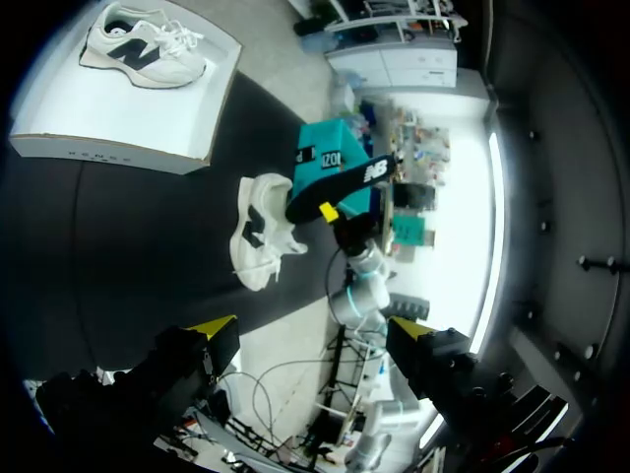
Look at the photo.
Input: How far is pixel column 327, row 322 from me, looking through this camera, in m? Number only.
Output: 2.976
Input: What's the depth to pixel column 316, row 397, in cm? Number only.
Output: 303.0
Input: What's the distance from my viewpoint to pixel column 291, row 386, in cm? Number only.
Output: 223.8
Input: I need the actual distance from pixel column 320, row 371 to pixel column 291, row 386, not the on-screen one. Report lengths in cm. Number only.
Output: 90.0
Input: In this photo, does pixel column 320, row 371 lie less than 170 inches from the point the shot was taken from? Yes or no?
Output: Yes
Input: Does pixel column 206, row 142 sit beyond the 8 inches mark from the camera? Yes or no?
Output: Yes
